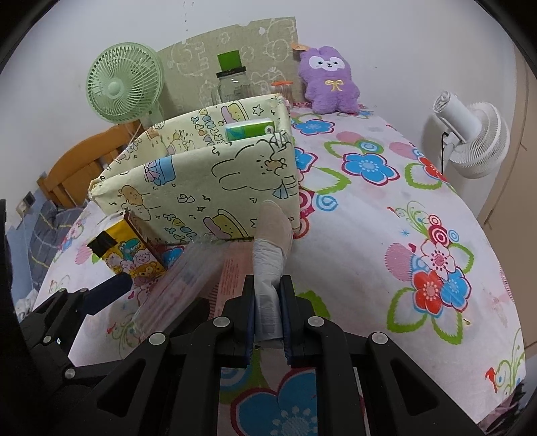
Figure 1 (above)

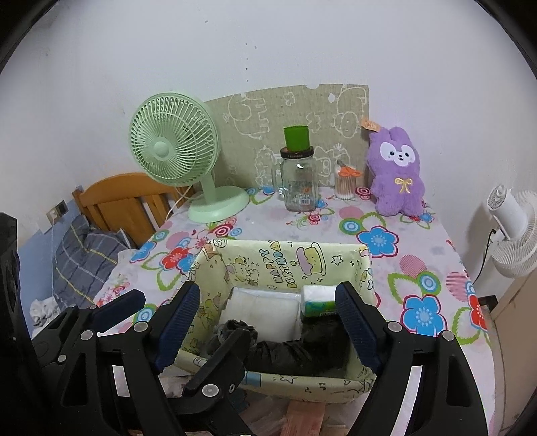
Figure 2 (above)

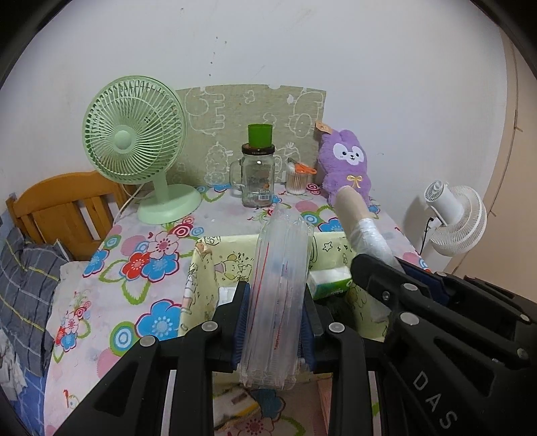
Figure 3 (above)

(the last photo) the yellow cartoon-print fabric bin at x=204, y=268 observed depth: 23.0 cm
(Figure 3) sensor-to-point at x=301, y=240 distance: 12.3 cm
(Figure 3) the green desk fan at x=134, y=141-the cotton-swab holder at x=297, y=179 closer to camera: The green desk fan
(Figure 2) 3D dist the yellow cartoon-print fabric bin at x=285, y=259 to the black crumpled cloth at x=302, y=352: 11.0 cm
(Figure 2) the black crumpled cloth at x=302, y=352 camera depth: 17.5 cm
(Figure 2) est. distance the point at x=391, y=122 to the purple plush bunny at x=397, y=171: 15.6 cm
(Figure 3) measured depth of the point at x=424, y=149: 55.4 cm
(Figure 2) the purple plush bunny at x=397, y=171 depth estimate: 36.7 cm
